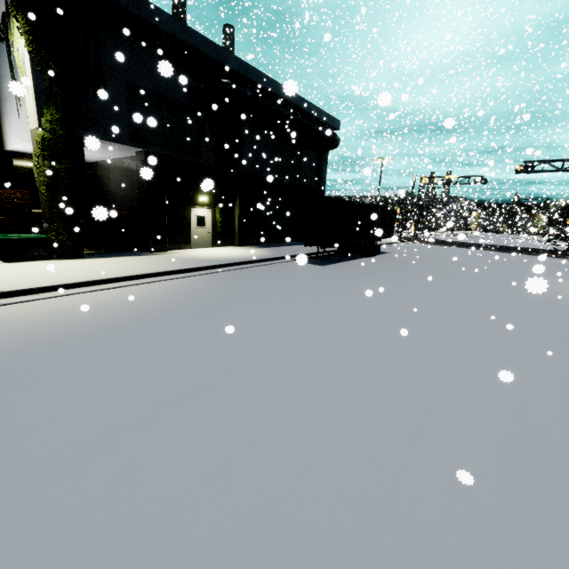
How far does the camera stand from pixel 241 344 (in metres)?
5.78

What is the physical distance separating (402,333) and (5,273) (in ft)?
39.3

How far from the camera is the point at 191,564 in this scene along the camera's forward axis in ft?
7.08

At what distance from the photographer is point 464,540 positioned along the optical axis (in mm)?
2422

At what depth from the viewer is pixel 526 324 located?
809 cm

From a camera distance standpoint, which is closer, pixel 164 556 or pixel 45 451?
pixel 164 556

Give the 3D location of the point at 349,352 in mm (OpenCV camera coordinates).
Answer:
(1311, 1364, 5707)

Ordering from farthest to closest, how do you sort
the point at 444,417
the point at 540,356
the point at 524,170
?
the point at 524,170, the point at 540,356, the point at 444,417

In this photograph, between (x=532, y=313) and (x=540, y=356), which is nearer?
(x=540, y=356)

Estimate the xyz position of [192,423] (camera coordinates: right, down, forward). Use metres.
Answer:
(-1.15, 1.74, 3.57)

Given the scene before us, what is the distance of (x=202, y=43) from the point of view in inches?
551

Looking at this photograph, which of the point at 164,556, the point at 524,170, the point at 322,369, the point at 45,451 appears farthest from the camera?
the point at 524,170

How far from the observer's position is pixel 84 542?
88.7 inches

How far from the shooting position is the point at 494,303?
10023mm

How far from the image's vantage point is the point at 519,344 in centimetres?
662

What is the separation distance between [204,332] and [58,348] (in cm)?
261

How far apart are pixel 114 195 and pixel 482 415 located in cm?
2009

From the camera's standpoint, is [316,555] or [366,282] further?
[366,282]

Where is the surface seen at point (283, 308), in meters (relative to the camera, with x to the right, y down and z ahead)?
(-0.04, 0.68, 8.20)

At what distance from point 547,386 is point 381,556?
462 cm

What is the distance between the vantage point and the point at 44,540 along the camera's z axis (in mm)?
2252

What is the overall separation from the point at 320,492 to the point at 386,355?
3423 mm

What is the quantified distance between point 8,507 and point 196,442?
1.61 meters
